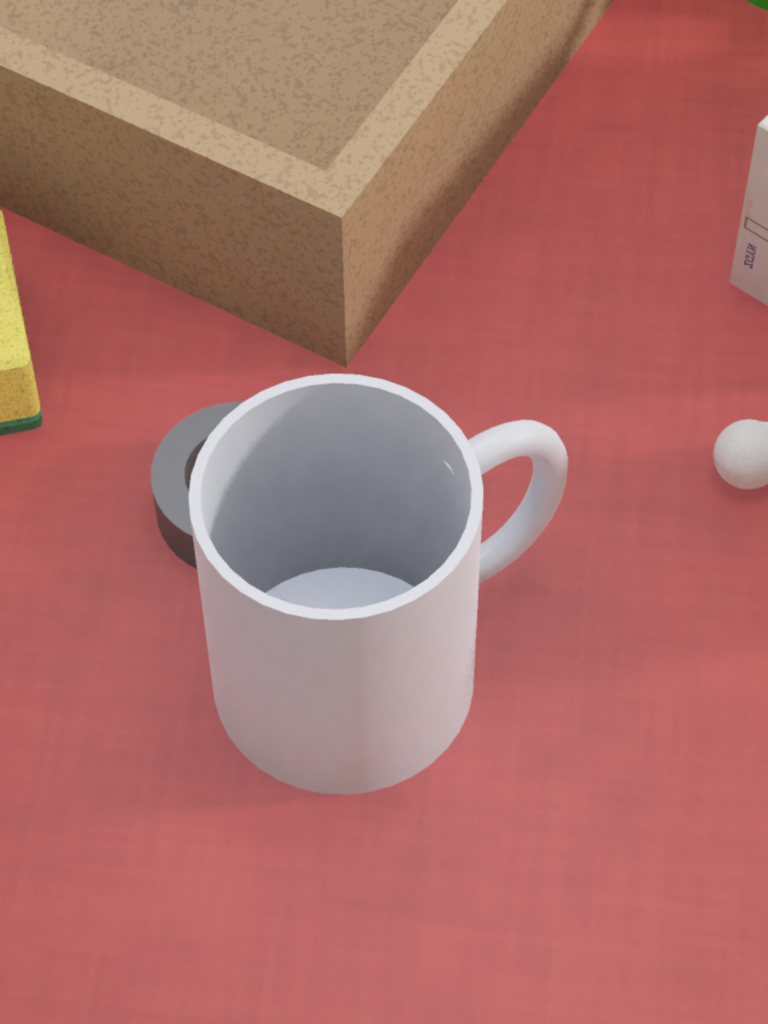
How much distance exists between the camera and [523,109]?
2.768 ft

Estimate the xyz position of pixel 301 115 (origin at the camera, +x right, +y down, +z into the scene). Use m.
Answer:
(-0.028, -0.137, 0.850)

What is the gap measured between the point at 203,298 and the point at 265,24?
0.402 ft

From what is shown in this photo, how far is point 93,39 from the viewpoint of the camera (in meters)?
0.870

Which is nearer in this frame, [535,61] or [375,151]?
[375,151]

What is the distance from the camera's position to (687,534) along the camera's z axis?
2.492 feet

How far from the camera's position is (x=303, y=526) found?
726mm

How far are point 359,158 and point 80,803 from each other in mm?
209

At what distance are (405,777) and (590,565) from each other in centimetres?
9.2

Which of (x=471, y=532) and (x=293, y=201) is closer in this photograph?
(x=471, y=532)

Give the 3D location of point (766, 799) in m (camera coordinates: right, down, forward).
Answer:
(0.110, 0.083, 0.710)

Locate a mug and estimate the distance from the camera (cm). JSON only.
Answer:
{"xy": [348, 537], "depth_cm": 73.4}

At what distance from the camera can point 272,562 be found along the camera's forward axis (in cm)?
73.3

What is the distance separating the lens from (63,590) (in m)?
0.750

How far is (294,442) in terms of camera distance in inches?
27.12

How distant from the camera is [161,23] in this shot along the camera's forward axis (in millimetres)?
874

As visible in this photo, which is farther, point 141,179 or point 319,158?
point 319,158

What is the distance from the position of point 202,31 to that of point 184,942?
343 millimetres
